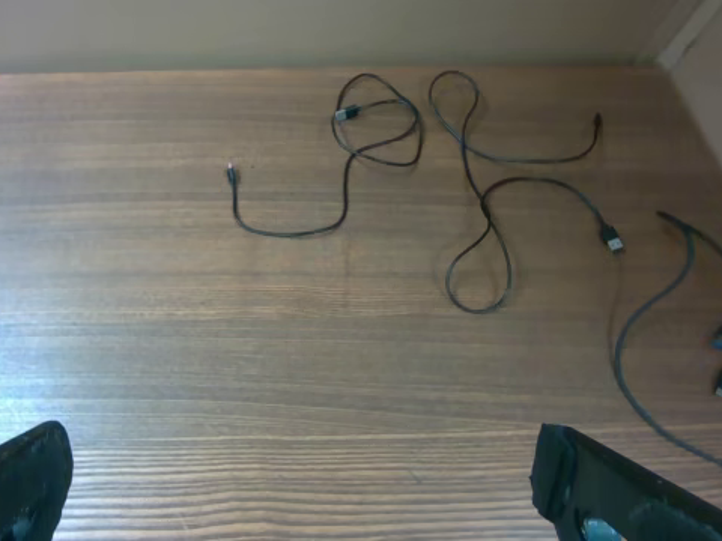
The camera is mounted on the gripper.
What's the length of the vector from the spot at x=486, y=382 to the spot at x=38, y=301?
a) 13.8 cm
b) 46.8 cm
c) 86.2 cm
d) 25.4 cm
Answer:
b
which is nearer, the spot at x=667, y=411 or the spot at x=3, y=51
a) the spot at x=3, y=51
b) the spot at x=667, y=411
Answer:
b
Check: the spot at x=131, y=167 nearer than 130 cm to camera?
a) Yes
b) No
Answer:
a
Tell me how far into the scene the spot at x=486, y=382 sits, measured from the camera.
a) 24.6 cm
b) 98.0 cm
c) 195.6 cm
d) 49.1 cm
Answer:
d
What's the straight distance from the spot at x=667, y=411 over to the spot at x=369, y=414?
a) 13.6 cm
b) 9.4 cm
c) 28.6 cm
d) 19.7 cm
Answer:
c
